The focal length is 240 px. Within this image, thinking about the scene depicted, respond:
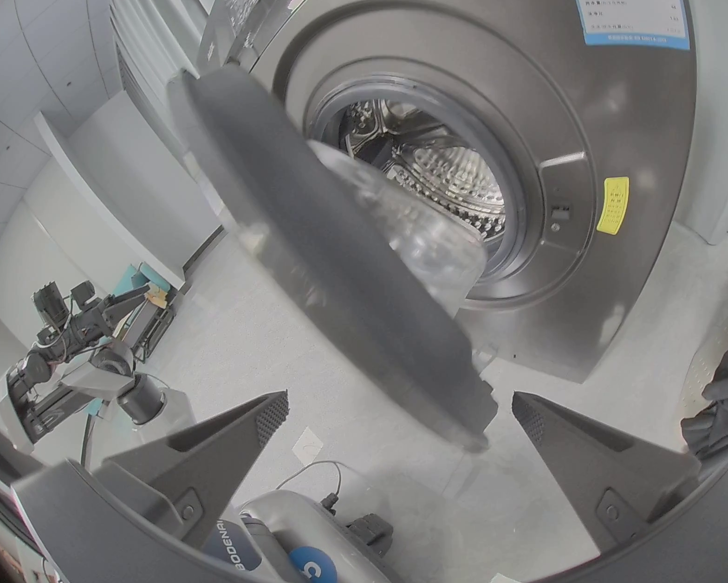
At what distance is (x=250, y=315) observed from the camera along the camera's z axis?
1.328 meters

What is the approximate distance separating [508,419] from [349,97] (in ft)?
2.087

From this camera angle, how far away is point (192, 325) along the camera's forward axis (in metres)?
1.752

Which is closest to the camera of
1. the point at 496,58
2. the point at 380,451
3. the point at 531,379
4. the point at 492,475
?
the point at 496,58

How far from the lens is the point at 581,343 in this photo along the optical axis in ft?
0.887

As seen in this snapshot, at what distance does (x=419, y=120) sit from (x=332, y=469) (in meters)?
0.909

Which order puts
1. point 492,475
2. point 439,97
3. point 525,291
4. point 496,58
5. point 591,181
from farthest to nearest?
point 492,475 > point 525,291 > point 439,97 > point 591,181 > point 496,58

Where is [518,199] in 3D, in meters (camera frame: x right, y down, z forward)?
(0.136, -0.081, 0.179)

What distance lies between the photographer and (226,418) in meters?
0.074

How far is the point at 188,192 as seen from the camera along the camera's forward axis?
100.26 inches

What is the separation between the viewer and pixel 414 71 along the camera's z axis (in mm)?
146

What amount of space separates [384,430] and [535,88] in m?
0.700

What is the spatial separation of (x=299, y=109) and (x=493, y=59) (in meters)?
0.243

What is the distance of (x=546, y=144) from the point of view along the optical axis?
128 millimetres

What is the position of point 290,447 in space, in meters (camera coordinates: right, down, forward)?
(-0.242, 0.496, 0.697)

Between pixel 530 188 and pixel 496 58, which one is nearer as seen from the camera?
pixel 496 58

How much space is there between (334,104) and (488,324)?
15.93 inches

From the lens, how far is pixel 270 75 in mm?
222

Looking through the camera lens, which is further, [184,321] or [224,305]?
[184,321]

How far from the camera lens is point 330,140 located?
30.0 centimetres

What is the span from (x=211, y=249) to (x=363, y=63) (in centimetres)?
353.5

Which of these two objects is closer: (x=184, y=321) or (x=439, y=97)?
(x=439, y=97)

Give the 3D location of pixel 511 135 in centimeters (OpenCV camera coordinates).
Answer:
(11.1, -12.0, 14.2)
